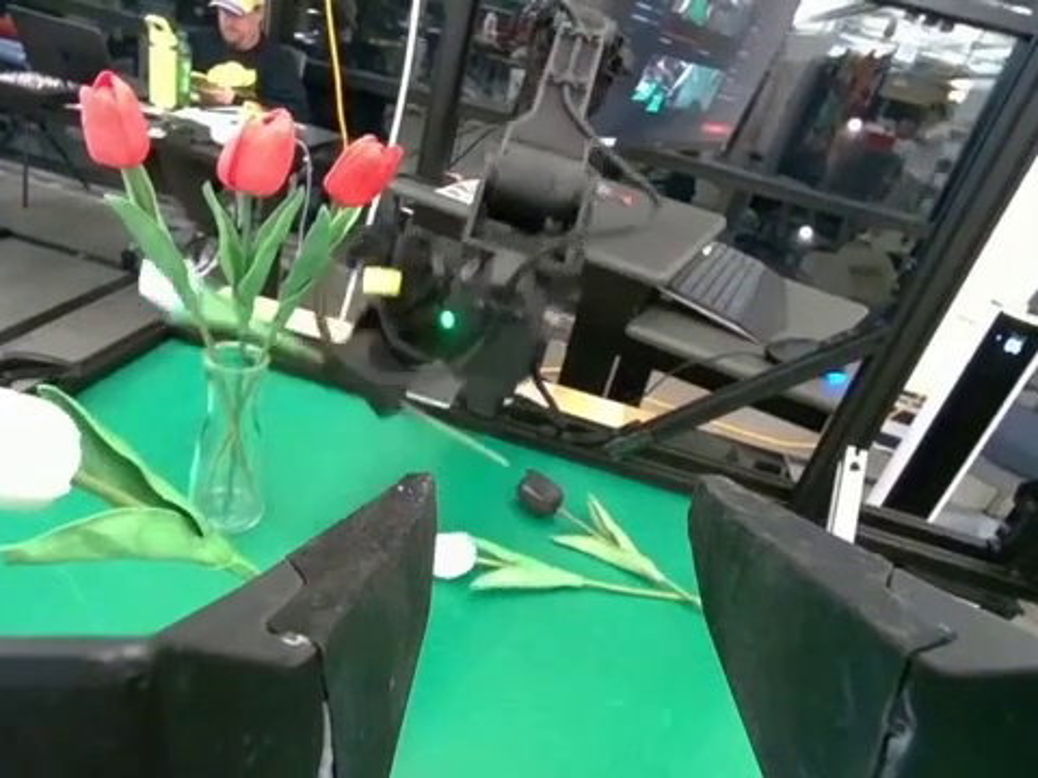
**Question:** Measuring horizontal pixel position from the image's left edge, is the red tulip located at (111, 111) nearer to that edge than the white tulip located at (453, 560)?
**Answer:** yes

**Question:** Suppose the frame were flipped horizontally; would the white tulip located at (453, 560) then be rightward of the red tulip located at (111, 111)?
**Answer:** no

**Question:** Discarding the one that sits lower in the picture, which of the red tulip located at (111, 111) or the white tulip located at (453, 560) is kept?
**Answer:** the red tulip

